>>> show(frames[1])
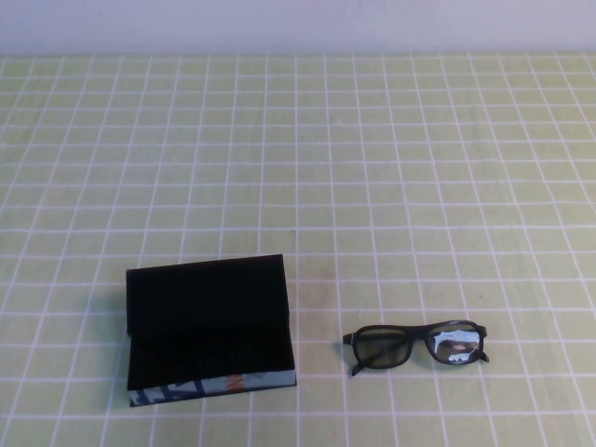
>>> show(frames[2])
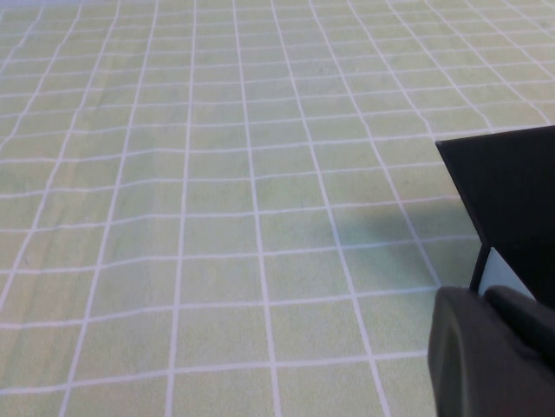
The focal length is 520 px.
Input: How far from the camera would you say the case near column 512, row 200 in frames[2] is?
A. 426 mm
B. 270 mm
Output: B.
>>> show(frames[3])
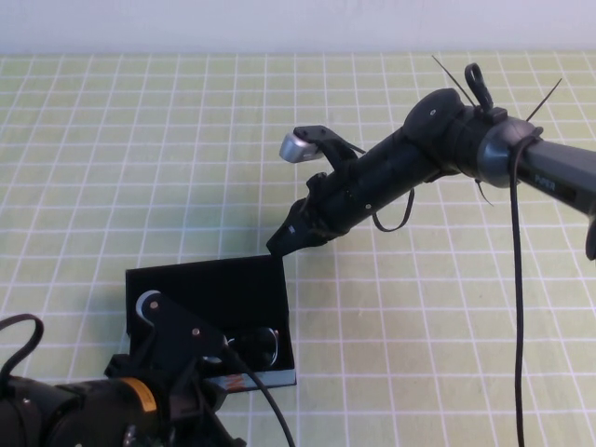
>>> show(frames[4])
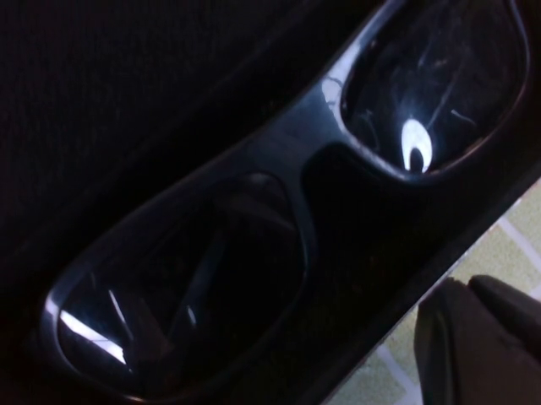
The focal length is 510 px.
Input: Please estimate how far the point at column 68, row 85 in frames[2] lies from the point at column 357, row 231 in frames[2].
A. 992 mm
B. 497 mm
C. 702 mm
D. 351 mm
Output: D.
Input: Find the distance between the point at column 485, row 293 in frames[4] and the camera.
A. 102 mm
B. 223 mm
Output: A.
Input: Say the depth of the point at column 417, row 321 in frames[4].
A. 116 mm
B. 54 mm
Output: A.
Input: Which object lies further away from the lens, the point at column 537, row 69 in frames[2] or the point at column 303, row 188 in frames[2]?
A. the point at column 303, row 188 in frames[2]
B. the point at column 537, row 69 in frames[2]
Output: B.
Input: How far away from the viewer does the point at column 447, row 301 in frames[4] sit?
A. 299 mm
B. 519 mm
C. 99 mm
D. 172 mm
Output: C.
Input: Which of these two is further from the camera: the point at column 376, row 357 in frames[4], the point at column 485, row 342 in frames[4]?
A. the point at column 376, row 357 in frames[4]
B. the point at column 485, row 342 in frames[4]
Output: A.
